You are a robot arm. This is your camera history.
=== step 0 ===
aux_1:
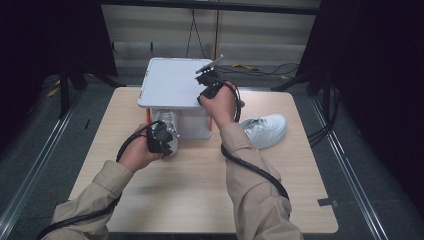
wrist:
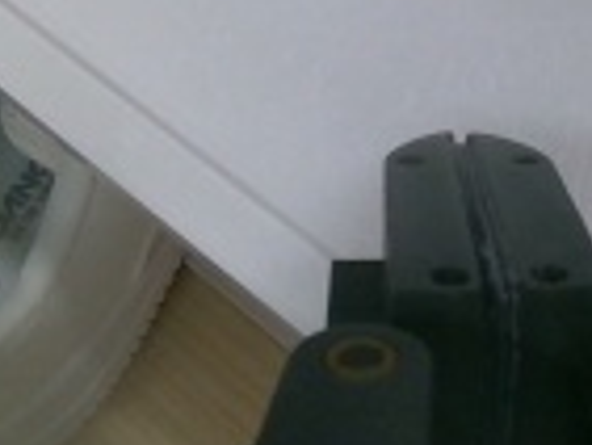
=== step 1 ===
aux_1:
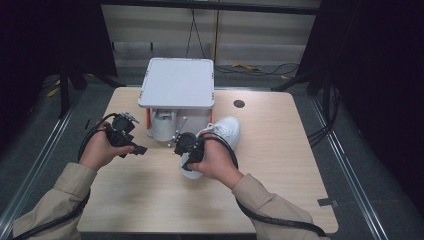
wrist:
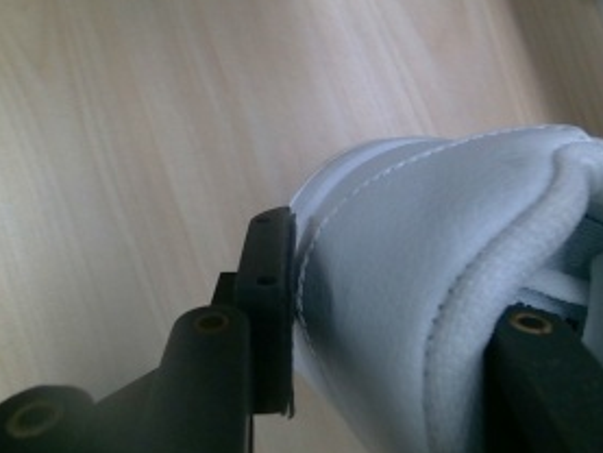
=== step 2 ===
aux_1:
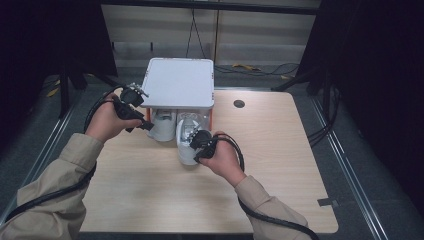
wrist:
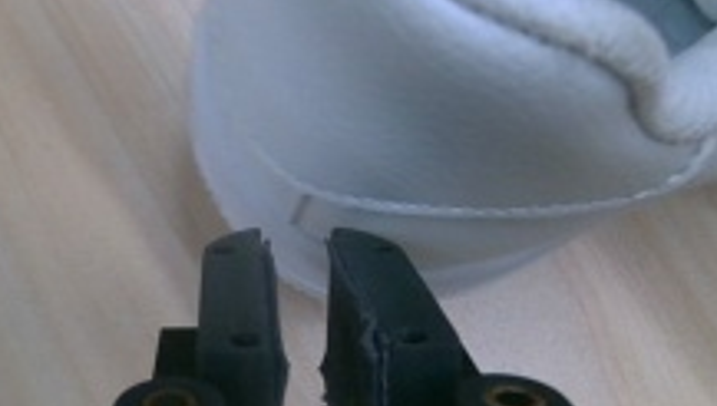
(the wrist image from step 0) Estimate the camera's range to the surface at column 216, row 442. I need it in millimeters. 279 mm
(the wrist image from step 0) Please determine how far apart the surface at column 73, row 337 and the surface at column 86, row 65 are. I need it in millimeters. 125 mm
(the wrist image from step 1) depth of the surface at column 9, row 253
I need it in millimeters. 202 mm
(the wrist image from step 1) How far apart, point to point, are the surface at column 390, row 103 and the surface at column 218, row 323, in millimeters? 162 mm
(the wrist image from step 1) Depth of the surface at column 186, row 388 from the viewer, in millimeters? 60 mm
